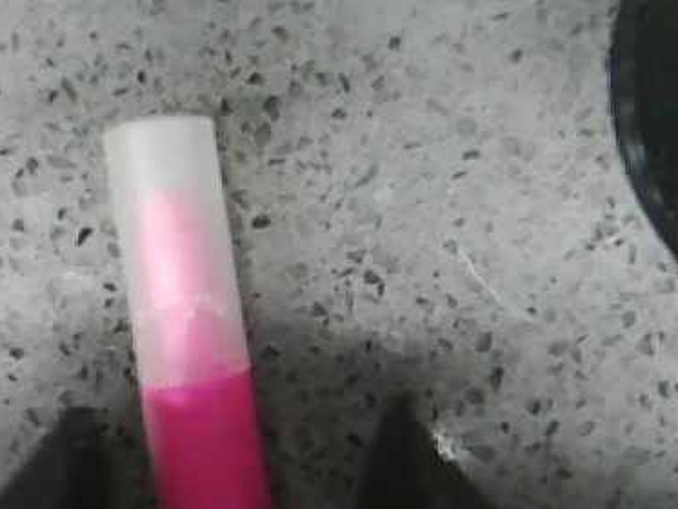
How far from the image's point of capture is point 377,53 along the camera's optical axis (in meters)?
0.129

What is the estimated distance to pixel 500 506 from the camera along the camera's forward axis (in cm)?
13.0

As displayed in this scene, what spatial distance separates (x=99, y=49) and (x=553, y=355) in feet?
0.254

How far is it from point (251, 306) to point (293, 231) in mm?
12

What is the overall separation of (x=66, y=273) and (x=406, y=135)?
0.171ft

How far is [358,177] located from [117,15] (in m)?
0.042

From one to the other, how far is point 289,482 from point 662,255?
0.061m

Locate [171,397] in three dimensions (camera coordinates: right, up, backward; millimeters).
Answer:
(-21, -18, -112)

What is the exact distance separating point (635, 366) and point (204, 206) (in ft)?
0.212

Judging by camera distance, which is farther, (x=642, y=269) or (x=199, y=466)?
(x=642, y=269)

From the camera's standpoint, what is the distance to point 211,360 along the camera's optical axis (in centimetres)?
11.3

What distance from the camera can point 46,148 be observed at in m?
0.123

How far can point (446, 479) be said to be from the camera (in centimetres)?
10.0

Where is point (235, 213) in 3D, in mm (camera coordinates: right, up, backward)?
(-15, 6, -126)

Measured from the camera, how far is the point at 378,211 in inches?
5.06

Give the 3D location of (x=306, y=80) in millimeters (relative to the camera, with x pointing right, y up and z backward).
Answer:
(-5, 25, -128)

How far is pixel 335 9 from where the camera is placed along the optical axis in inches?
5.04

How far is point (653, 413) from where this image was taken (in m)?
0.132

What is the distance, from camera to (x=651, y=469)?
132 millimetres
